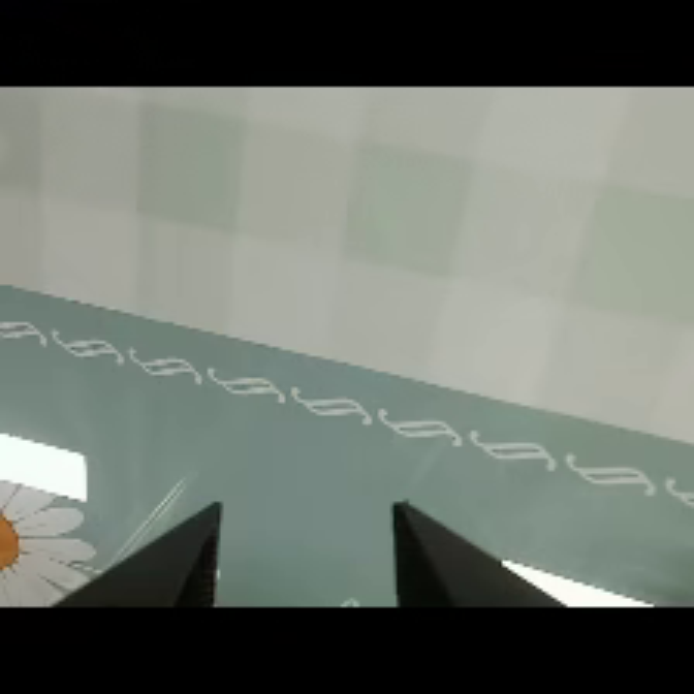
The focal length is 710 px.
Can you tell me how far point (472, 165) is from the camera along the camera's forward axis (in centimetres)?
23.2

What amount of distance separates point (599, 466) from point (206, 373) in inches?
6.16

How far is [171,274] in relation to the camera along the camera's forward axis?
0.904 feet

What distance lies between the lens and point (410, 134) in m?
0.233

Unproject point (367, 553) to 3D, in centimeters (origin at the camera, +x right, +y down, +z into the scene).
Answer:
(2.8, 7.2, 30.6)

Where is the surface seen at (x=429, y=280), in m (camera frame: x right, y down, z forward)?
(0.045, -0.037, 0.252)

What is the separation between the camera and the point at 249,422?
0.295m

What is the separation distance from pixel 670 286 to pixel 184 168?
0.561 ft

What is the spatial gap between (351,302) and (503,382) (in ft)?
0.207

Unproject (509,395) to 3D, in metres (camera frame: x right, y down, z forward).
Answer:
(0.077, 0.003, 0.262)

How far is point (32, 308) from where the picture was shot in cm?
29.8

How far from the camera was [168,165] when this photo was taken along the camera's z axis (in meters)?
0.257

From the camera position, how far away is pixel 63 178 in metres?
0.269

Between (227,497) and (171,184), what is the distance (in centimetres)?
13.5

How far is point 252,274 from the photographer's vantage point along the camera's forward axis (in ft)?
0.877

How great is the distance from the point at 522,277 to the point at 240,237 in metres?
0.102

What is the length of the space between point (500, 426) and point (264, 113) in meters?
0.142

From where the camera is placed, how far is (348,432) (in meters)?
0.286
